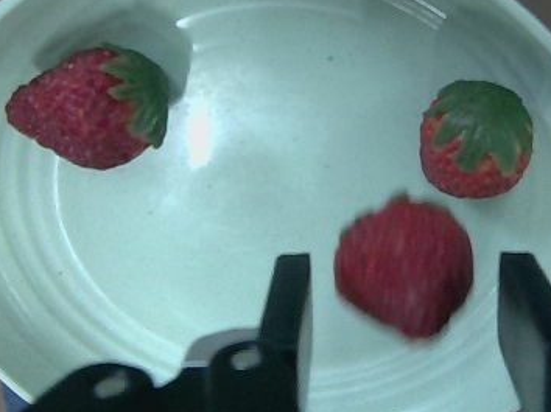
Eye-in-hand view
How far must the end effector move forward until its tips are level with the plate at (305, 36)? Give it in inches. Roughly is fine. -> In the gripper's forward direction, the gap from the tips to the plate at (305, 36) measures 2 inches.
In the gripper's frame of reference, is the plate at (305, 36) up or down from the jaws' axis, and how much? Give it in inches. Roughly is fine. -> The TCP, moving up or down in the gripper frame to center on the plate at (305, 36), needs to go 2 inches up.
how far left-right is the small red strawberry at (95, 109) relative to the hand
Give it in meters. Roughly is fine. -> Relative to the jaws, the side-to-side position of the small red strawberry at (95, 109) is 0.07 meters to the left.
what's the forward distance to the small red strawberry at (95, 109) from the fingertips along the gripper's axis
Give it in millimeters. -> The approach depth from the fingertips to the small red strawberry at (95, 109) is about 22 millimeters.
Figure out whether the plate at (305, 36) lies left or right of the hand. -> Relative to the gripper, the plate at (305, 36) is on the left.
